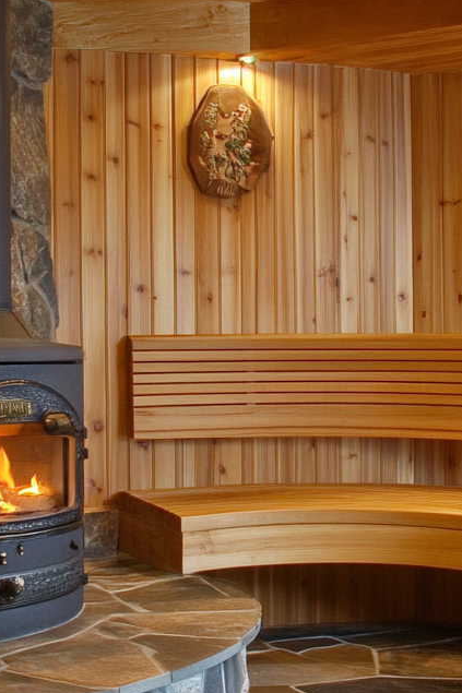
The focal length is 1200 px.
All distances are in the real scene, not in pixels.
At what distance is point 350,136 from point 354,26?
2.14ft

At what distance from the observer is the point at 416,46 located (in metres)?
4.95

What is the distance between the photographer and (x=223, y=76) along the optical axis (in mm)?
5187

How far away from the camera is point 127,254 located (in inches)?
199

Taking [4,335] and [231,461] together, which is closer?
[4,335]

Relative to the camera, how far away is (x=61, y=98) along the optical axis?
4939mm

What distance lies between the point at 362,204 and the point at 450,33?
3.12 feet

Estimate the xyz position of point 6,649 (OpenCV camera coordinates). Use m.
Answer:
(-0.63, 0.86, 3.42)

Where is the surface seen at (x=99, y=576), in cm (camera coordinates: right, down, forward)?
(-48, 85, 446)

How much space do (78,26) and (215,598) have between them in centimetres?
239

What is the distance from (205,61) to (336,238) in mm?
963

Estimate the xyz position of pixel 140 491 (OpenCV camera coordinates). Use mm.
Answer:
(-378, 607, 5034)

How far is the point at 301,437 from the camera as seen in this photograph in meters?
5.26

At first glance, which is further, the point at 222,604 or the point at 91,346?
the point at 91,346

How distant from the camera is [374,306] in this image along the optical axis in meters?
5.43

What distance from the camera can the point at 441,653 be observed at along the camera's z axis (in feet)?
15.7

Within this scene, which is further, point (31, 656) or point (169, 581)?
point (169, 581)

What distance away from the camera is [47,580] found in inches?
143

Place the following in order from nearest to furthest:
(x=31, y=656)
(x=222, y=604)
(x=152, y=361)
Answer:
(x=31, y=656) < (x=222, y=604) < (x=152, y=361)

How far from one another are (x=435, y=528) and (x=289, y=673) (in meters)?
0.76

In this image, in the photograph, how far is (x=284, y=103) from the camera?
208 inches

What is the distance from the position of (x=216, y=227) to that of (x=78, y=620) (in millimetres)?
2020

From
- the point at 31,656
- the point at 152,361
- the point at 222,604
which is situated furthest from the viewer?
the point at 152,361
